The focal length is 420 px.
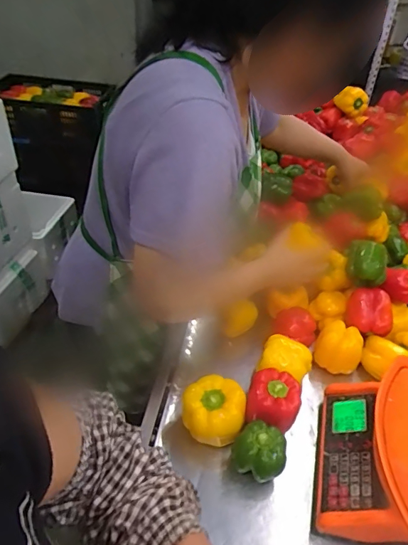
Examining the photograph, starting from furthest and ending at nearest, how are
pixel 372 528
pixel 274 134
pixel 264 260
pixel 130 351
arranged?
1. pixel 274 134
2. pixel 130 351
3. pixel 264 260
4. pixel 372 528

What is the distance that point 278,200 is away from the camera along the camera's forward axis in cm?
118.8

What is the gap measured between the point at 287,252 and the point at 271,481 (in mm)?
413

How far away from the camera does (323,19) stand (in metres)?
0.586

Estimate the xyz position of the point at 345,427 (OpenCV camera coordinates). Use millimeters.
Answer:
(227, 249, 673)

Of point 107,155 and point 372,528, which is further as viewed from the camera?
point 107,155

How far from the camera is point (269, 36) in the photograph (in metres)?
0.581

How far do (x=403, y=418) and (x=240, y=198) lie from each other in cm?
43.0

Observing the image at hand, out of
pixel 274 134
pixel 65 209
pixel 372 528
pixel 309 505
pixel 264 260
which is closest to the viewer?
pixel 372 528

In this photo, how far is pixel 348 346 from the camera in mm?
783

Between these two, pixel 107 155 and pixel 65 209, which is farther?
pixel 65 209

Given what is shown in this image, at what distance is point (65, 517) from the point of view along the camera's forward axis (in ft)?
1.182

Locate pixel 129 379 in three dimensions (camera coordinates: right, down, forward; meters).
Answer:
(-0.169, 0.243, 0.953)

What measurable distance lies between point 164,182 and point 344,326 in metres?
0.436

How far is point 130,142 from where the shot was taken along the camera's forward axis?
62.7 cm

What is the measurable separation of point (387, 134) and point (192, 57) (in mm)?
1110

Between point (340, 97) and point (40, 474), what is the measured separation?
1.592 m

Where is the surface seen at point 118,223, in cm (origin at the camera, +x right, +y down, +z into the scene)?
(-15.2, -8.7, 74.3)

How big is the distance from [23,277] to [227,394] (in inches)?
57.73

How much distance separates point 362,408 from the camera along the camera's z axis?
0.684 m

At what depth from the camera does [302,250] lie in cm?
85.0

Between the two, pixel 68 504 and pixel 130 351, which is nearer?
pixel 68 504

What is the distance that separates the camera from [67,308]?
0.932 m
